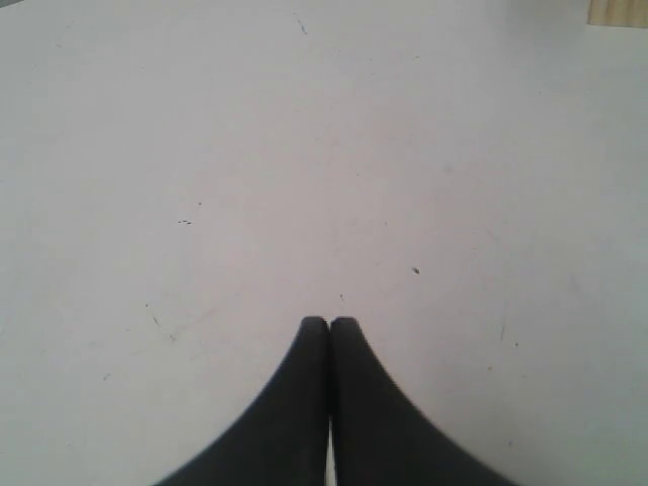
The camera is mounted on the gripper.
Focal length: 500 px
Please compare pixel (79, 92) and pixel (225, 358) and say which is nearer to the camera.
Pixel (225, 358).
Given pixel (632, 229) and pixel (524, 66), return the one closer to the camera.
Pixel (632, 229).
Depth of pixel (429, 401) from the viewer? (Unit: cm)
Around 22 centimeters.
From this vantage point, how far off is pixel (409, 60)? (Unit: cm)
Around 40 centimeters.
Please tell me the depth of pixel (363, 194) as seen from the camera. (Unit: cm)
Around 32 centimeters.
